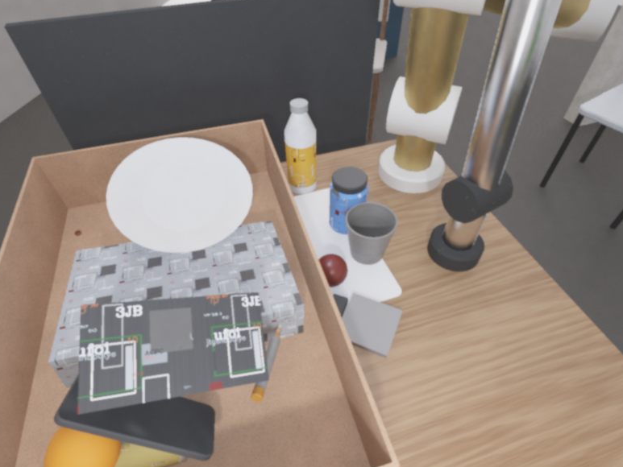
Of the pair the bottle near (301, 148) and the marker near (271, 357), the one farther out is the bottle.
From the lens, the tile near (371, 324) is about 547 millimeters away.
Of the pair pixel (244, 227) and the box near (168, 349), the one farther out is pixel (244, 227).
Comparing pixel (579, 400) and pixel (164, 306), the more distant object is pixel (579, 400).
From the viewpoint of this photo, pixel (236, 84) is 982 millimeters away.
From where the picture was taken, pixel (368, 68) is about 1062 millimeters away.
The distance separating the marker near (271, 357) and the tile near (371, 324) is roughly 181 millimeters.
Between pixel (450, 398) and pixel (351, 177), the one closer to the camera is pixel (450, 398).
